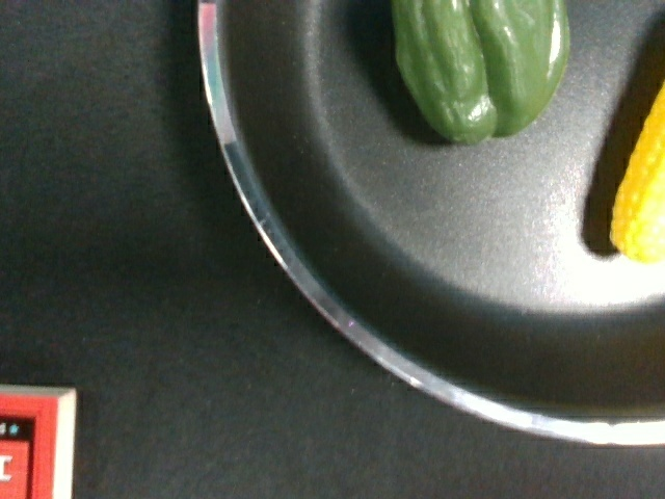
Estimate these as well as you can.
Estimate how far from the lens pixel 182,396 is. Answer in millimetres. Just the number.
218
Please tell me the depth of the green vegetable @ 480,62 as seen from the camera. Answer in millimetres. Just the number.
181
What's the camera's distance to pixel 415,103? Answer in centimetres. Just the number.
21.5
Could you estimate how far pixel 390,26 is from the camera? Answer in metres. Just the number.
0.214
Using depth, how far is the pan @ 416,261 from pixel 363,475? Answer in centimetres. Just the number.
7.6
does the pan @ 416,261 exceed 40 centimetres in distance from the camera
No
